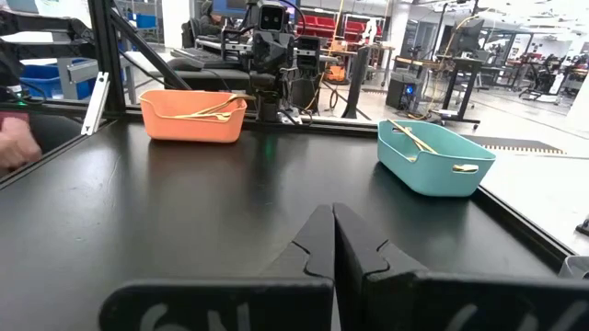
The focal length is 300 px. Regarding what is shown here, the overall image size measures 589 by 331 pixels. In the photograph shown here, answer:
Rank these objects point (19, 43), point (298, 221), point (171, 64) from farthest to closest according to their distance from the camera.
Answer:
1. point (171, 64)
2. point (19, 43)
3. point (298, 221)

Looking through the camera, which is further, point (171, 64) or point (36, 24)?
point (171, 64)

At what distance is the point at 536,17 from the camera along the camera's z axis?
176.83 inches

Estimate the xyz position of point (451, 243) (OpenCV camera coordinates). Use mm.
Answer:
(202, 101, 394)

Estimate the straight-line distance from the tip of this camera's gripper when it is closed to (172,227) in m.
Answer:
0.30

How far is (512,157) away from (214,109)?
13.243 ft

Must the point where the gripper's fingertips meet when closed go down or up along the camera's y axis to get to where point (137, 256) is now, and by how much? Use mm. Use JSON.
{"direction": "down", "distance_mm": 74}

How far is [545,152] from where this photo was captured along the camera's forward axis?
397.4cm

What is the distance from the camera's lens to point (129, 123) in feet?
2.22

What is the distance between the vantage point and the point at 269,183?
488 mm

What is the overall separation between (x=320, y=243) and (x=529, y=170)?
4110mm

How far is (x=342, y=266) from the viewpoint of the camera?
0.08m

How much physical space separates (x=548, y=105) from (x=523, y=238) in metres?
6.24

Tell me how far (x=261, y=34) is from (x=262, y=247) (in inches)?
14.78

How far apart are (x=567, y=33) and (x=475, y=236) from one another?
19.842ft

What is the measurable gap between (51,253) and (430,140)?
652 millimetres

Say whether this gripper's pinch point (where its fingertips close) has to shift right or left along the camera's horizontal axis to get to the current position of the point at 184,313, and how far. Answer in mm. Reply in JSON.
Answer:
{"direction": "left", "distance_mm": 25}

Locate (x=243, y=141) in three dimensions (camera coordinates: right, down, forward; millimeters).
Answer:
(-122, -57, 656)

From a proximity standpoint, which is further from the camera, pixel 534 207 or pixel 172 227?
pixel 534 207

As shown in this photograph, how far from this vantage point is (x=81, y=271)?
0.28 m

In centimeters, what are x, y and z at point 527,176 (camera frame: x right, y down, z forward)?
(244.0, 9.8, 315.1)

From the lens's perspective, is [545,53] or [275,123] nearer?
[275,123]

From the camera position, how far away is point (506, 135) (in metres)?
4.22

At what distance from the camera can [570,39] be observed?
4.55m

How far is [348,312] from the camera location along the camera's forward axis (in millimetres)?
77

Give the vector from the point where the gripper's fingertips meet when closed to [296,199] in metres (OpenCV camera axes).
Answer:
(-0.014, 0.030, 0.342)

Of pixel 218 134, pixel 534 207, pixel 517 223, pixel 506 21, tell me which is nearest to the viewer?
pixel 517 223
